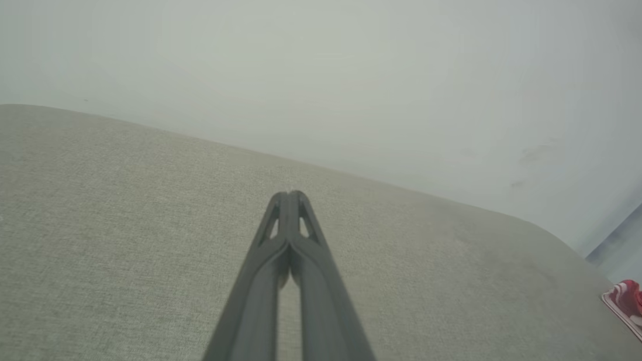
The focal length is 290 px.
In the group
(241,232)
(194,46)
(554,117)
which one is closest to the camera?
(241,232)

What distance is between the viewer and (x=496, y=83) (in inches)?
27.18

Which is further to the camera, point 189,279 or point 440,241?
point 440,241

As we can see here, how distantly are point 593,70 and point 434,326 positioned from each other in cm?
81.6

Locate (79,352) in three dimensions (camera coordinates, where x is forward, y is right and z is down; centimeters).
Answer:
(15.9, -14.6, 10.5)

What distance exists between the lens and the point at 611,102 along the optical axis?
76.3cm

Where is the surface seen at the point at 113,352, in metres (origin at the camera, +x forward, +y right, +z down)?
(0.166, -0.129, 0.107)

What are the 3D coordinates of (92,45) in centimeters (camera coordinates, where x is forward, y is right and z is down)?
(53.3, -46.0, -27.1)

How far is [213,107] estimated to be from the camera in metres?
0.625

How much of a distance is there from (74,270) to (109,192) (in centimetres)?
9.6

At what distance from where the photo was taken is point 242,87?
2.009 feet

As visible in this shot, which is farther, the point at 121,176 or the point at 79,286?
the point at 121,176

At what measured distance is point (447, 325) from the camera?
0.280 metres

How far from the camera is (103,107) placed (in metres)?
0.596

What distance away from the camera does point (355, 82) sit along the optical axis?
64.0 centimetres

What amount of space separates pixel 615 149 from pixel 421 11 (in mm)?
748

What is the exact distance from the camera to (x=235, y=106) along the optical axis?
2.067ft

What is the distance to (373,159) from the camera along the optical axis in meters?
0.745

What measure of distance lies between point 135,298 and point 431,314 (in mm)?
260

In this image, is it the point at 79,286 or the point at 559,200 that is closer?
the point at 79,286

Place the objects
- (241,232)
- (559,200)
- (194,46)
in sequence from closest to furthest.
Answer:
1. (241,232)
2. (194,46)
3. (559,200)

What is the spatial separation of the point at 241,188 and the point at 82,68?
1.659ft

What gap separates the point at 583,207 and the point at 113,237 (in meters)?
1.259
